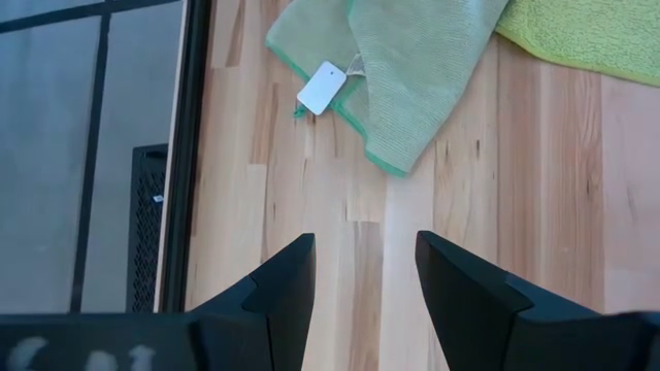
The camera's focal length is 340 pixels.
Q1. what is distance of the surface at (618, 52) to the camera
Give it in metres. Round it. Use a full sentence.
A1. From where the picture was taken, the surface at (618, 52) is about 0.27 m away.

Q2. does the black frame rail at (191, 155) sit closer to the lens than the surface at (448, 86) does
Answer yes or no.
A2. No.

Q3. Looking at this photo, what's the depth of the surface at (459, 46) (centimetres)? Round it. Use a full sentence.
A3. The surface at (459, 46) is at a depth of 31 cm.

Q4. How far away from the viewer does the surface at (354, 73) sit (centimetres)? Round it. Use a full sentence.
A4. The depth of the surface at (354, 73) is 34 cm.

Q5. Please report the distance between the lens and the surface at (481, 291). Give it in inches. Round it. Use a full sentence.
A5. The surface at (481, 291) has a depth from the camera of 3 in.

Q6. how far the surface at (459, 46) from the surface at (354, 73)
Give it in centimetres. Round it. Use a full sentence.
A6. From the surface at (459, 46) to the surface at (354, 73) it is 10 cm.

